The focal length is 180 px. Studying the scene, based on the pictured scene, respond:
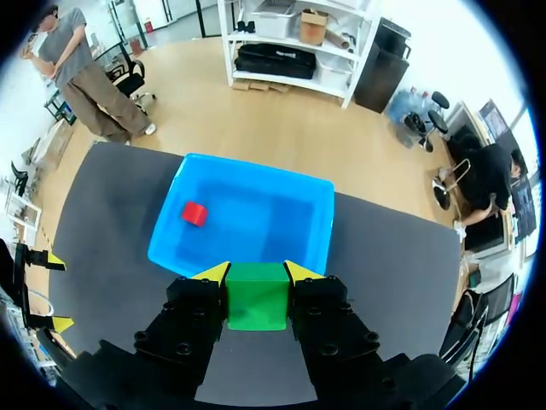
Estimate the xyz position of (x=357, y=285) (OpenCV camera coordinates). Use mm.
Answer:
(160, 147, 250)

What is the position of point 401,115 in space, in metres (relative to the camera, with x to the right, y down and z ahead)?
(1.356, -0.819, 1.246)

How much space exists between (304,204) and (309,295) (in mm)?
225

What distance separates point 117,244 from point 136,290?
10.5 cm

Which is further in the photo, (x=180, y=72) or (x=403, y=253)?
(x=180, y=72)

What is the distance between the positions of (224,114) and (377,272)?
1.48 meters

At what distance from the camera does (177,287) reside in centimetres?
7.5

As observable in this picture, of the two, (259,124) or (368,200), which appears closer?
(368,200)

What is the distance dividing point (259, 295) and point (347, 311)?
0.05 meters

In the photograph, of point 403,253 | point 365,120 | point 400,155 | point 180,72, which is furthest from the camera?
point 180,72

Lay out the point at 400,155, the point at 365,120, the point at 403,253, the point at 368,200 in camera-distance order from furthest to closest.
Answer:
1. the point at 365,120
2. the point at 400,155
3. the point at 368,200
4. the point at 403,253

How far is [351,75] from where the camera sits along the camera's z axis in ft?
3.69

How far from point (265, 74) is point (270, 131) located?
1.954 feet

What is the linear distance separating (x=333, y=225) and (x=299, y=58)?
1.56m

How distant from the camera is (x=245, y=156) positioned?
3.931 ft

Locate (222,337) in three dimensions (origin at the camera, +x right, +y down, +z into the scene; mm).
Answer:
(-66, 222, 220)

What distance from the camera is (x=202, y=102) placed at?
1432 mm

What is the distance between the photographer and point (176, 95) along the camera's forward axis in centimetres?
150.3

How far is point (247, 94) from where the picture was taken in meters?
1.45

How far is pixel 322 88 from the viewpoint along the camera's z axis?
128.6 cm

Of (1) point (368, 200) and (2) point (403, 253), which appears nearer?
(2) point (403, 253)

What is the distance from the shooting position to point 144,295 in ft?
0.78

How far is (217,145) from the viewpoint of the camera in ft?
4.07
